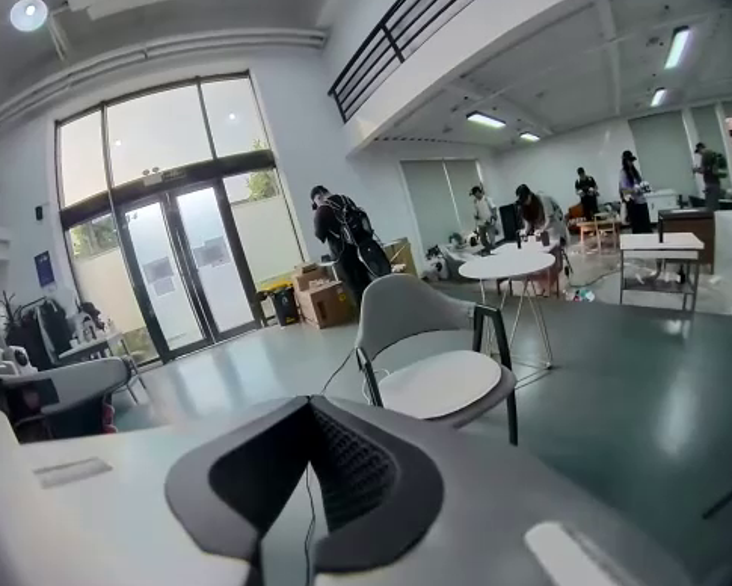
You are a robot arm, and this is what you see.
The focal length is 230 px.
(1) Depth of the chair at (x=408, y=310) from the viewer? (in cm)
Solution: The chair at (x=408, y=310) lies at roughly 95.4cm from the camera.
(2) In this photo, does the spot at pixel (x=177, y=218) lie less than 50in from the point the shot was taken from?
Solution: No.
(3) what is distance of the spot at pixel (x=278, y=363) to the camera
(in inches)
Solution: In camera coordinates, the spot at pixel (x=278, y=363) has a depth of 82.0in.
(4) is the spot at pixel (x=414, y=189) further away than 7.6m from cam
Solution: No.
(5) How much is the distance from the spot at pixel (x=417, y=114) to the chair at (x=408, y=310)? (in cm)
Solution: From the spot at pixel (x=417, y=114) to the chair at (x=408, y=310) it is 349.1cm.
